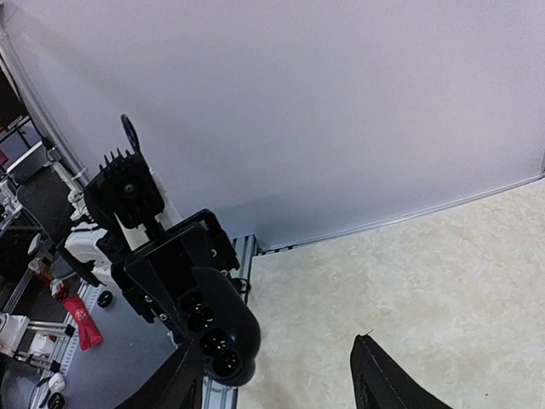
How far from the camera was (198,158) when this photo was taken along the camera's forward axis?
1.726 ft

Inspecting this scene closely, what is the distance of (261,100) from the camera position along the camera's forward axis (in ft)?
1.48

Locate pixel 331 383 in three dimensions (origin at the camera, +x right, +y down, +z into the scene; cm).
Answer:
(8.0, 25.1, 34.5)

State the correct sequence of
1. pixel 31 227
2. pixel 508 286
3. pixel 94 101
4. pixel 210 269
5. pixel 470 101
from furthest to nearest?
pixel 31 227
pixel 94 101
pixel 470 101
pixel 508 286
pixel 210 269

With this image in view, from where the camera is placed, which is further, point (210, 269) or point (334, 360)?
point (334, 360)

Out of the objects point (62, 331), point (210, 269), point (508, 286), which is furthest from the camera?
point (62, 331)

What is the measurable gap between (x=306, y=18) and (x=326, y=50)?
59 mm

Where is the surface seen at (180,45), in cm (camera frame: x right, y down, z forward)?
(-14.6, -24.6, 39.2)

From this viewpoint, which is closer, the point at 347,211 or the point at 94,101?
the point at 94,101

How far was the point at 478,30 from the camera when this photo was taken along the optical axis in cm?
33.2

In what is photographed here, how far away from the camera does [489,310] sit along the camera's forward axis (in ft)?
1.06

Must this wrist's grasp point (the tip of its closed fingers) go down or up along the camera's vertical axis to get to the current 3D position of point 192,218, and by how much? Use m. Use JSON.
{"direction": "up", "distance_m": 0.040}

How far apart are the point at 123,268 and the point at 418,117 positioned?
19.04 inches

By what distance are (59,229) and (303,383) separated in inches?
86.58

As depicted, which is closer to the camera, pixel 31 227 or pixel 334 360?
pixel 334 360

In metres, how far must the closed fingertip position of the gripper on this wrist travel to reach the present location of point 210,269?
0.08

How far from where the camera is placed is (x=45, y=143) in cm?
46.7

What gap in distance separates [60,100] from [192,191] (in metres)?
0.34

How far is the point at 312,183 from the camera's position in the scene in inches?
21.50

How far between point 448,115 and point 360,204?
247mm

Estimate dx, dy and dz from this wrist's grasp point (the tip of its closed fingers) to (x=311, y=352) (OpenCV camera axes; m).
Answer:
(0.055, 0.171, 0.302)

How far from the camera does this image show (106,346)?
525mm

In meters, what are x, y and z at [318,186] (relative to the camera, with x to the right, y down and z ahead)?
(0.084, -0.032, 0.549)

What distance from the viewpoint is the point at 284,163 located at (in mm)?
522

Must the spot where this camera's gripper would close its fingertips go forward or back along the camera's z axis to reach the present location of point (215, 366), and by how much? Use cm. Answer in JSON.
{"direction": "forward", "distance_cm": 3.2}

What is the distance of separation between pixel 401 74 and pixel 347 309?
384mm

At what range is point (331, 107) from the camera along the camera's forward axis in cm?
45.0
